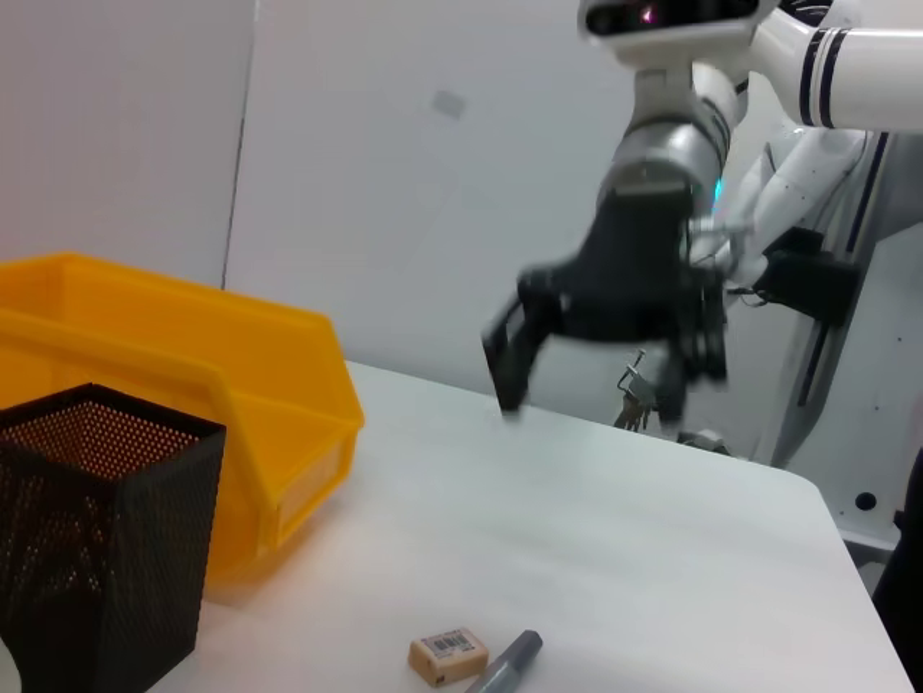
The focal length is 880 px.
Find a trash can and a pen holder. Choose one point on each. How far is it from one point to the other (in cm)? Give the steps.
Trash can: pixel (274, 377), depth ≈ 54.5 cm
Pen holder: pixel (103, 534), depth ≈ 31.4 cm
Offset across the image ≈ 5.0 cm
Depth offset = 54.5 - 31.4 = 23.1 cm
Total distance = √(offset across the image² + depth offset²) = √(5.0² + 23.1²) = 23.6 cm
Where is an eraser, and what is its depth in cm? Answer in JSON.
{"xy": [447, 654], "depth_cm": 41.1}
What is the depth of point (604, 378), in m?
0.87
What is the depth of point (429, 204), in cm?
85.0
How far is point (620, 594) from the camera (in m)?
0.52
